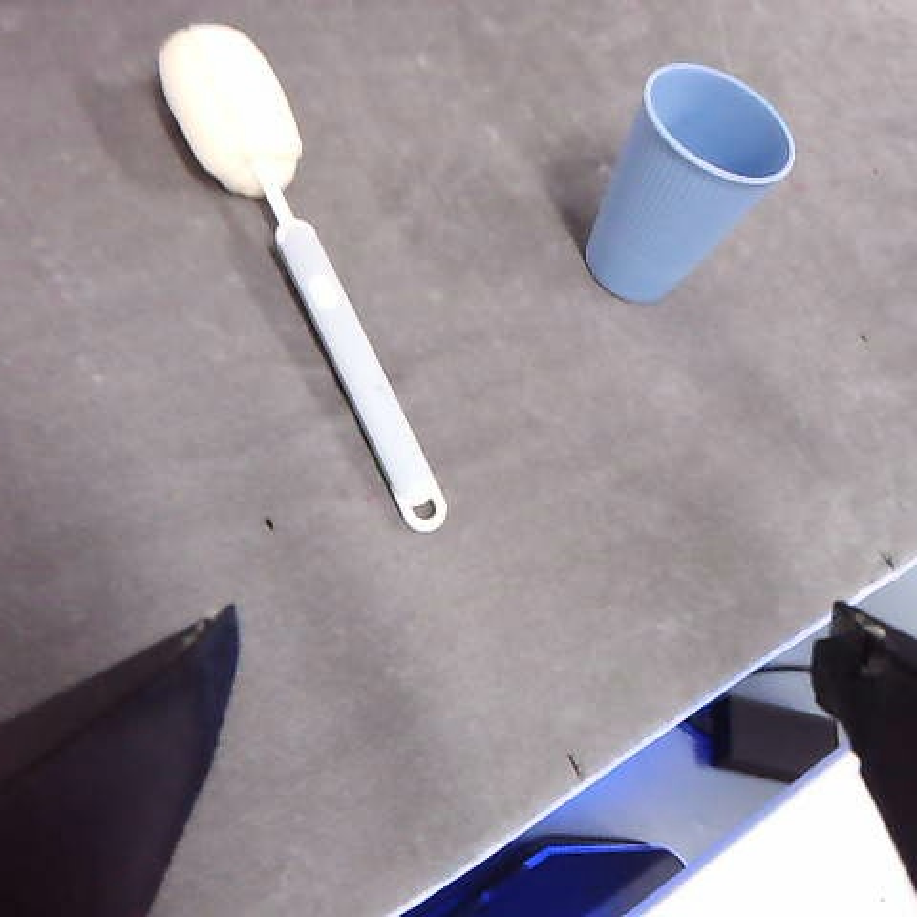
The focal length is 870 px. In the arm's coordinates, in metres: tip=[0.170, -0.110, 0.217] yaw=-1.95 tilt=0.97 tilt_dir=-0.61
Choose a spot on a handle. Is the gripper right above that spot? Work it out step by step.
Handle: pixel (373, 400)
Going straight down, the gripper lands at: (340, 856)
Offset right in the picture ≈ -0.009 m (measured in the arm's xy plane; from this camera angle, the point appears right of the landing spot)
Offset up in the picture ≈ 0.183 m
Picture right, in the arm's axes = (cos(yaw), sin(yaw)) = (cos(-1.95), sin(-1.95)) = (-0.370, -0.929)
Picture up, in the arm's axes = (-sin(yaw), cos(yaw)) = (0.929, -0.370)
Move = offset right × picture right + offset up × picture up = -0.009 × (-0.370, -0.929) + 0.183 × (0.929, -0.370) = (0.173, -0.059) m
Target = tip + move = (0.170, -0.110) + (0.173, -0.059) = (0.343, -0.169) m
Distance to move = √(0.173² + (-0.059)²) = 0.183 m
Lined up (within 0.02 m)? 0.183 ≥ 0.02, so no
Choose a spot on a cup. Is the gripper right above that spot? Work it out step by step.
Cup: pixel (696, 128)
Going straight down, the gripper lands at: (340, 856)
Offset right in the picture ≈ 0.139 m
Offset up in the picture ≈ 0.354 m
Picture right, in the arm's axes = (cos(yaw), sin(yaw)) = (cos(-1.95), sin(-1.95)) = (-0.370, -0.929)
Picture up, in the arm's axes = (-sin(yaw), cos(yaw)) = (0.929, -0.370)
Move = offset right × picture right + offset up × picture up = 0.139 × (-0.370, -0.929) + 0.354 × (0.929, -0.370) = (0.277, -0.260) m
Target = tip + move = (0.170, -0.110) + (0.277, -0.260) = (0.447, -0.370) m
Distance to move = √(0.277² + (-0.260)²) = 0.380 m
Lined up (within 0.02 m)? 0.380 ≥ 0.02, so no
